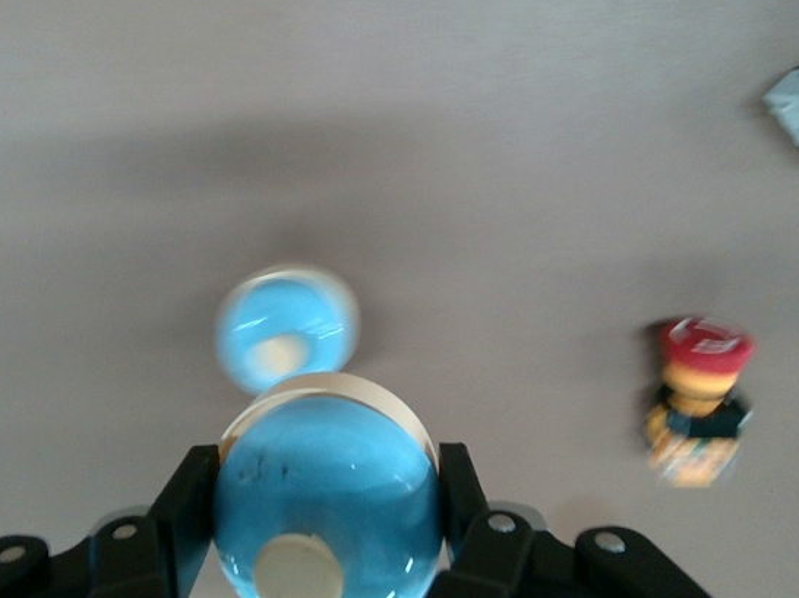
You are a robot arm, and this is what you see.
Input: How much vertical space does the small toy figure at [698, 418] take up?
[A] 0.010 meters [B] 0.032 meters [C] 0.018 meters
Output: B
